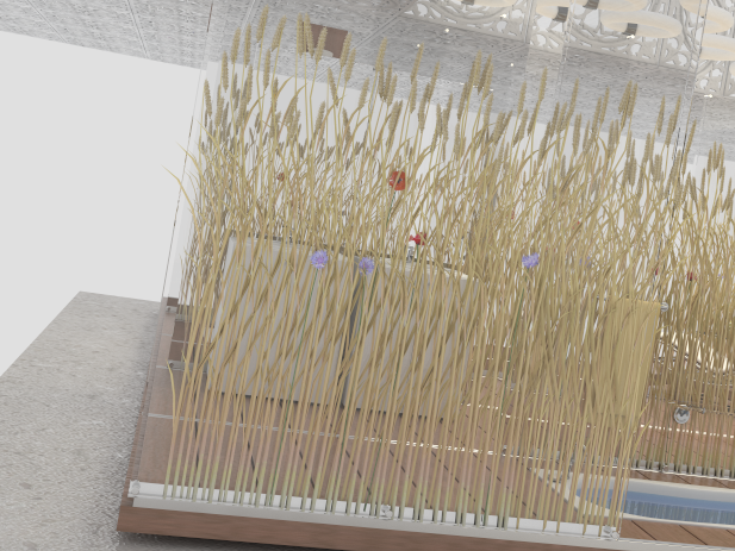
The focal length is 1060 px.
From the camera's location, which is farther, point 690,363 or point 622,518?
point 690,363

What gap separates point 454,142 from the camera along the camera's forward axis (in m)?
3.75

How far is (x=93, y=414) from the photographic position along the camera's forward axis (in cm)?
551

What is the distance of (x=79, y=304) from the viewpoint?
951 centimetres

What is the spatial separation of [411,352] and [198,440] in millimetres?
789

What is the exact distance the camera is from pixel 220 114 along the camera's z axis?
361 cm

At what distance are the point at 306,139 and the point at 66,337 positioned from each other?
179 inches

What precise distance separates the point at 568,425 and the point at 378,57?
5.00ft

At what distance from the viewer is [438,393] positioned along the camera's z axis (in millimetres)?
3829

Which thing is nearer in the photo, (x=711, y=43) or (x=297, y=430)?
(x=297, y=430)

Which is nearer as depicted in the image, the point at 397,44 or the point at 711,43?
the point at 397,44

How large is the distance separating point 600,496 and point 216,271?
1658mm

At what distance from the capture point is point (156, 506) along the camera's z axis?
146 inches

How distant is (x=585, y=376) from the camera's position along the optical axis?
392cm

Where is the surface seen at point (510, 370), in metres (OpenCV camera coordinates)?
(0.52, 0.35, 3.87)

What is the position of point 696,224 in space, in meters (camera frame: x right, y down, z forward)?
(1.68, -0.26, 5.27)

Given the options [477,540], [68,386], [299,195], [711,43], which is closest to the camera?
[299,195]

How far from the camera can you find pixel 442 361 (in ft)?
12.5

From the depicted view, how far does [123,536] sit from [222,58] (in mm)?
1682

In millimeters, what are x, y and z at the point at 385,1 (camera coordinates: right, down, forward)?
(61, -960, 3665)

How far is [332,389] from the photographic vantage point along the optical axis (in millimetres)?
3764

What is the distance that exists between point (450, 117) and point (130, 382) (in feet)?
11.2

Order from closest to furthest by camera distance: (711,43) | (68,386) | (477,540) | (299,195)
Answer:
(299,195)
(477,540)
(711,43)
(68,386)
